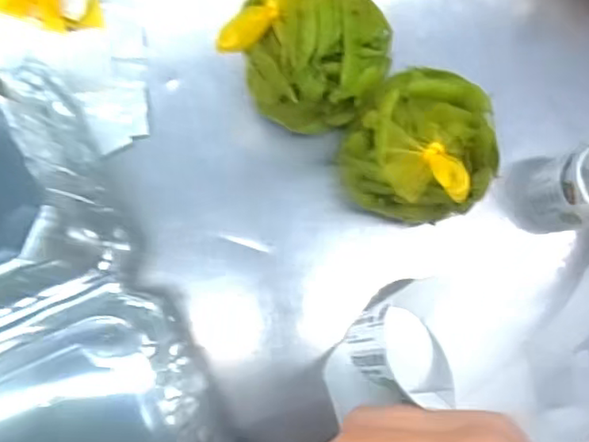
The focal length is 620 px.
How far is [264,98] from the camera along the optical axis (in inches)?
17.26

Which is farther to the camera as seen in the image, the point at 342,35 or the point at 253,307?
the point at 253,307

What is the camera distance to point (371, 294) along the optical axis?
472 mm

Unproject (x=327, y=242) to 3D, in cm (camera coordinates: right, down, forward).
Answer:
(2.6, 1.6, 47.0)

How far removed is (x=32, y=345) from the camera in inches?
14.82

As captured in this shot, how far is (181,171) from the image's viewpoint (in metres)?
0.471

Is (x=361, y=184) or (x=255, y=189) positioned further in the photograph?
(x=255, y=189)

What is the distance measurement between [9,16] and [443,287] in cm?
36.2

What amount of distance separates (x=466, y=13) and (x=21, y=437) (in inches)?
16.85

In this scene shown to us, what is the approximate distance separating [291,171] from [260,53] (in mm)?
93

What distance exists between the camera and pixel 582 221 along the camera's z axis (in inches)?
16.70

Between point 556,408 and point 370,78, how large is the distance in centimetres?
28.6

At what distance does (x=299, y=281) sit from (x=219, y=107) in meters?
0.142

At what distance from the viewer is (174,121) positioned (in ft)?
1.556

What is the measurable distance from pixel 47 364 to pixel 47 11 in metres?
0.244

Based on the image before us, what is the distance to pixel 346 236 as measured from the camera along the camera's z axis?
47.1cm

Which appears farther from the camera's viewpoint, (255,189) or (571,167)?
(255,189)

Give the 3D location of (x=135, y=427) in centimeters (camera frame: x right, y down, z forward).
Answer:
(-9.4, 12.4, 38.1)

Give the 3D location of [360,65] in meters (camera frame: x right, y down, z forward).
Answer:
(0.045, -0.105, 0.418)

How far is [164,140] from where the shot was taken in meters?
0.474

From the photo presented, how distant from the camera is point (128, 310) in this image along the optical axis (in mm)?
396
